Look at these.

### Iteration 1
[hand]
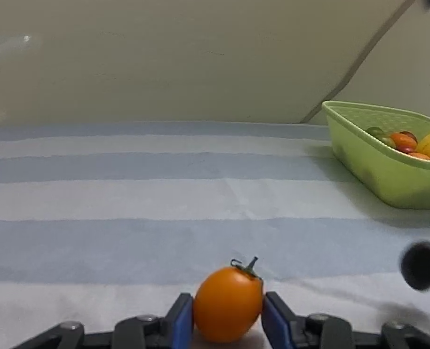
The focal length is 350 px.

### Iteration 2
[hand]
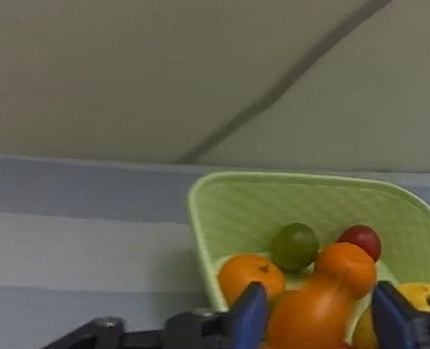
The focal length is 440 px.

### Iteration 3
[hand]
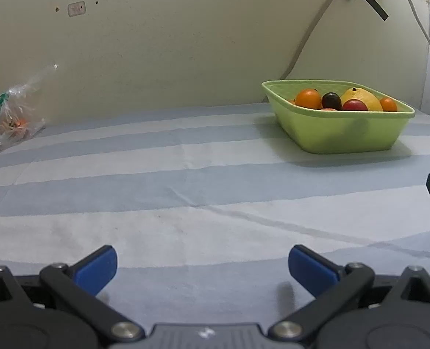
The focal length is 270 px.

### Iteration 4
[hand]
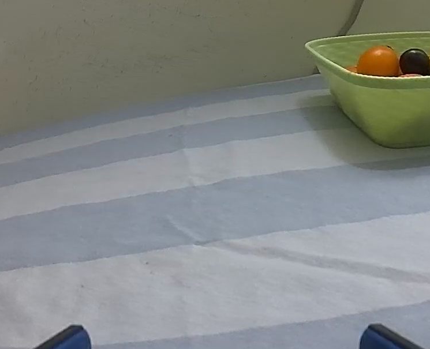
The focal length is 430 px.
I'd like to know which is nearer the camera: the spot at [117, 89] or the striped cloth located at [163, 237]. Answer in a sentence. It looks like the striped cloth located at [163, 237] is nearer.
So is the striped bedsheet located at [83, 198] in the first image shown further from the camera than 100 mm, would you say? Yes
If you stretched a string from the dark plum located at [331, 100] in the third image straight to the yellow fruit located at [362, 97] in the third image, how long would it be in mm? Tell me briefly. Somewhere around 41 mm.
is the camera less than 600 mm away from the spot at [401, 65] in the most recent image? Yes
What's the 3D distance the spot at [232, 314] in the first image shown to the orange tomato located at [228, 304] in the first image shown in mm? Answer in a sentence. I get 5 mm.
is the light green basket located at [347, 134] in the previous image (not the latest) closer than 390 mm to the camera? Yes
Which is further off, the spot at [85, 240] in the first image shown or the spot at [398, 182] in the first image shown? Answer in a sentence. That's the spot at [398, 182] in the first image shown.
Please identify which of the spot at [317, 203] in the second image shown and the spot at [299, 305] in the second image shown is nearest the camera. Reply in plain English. The spot at [299, 305] in the second image shown, it seems.
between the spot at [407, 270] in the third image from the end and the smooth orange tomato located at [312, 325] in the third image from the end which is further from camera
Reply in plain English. the spot at [407, 270] in the third image from the end
